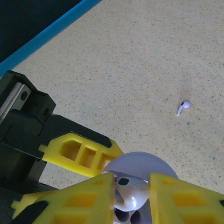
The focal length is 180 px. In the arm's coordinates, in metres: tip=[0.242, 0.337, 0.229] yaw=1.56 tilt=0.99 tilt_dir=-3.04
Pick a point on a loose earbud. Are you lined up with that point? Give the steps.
Loose earbud: pixel (184, 107)
Spot straight below the gripper: (132, 181)
Offset right in the picture ≈ 0.063 m
Offset up in the picture ≈ 0.166 m
Picture right, in the arm's axes = (cos(yaw), sin(yaw)) = (cos(1.56), sin(1.56)) = (0.011, 1.000)
Picture up, in the arm's axes = (-sin(yaw), cos(yaw)) = (-1.000, 0.011)
Move = offset right × picture right + offset up × picture up = 0.063 × (0.011, 1.000) + 0.166 × (-1.000, 0.011) = (-0.165, 0.065) m
Goal = tip + move = (0.242, 0.337) + (-0.165, 0.065) = (0.077, 0.402) m
Length of the move = √((-0.165)² + 0.065²) = 0.177 m
Lined up (within 0.02 m)? 0.177 ≥ 0.02, so no
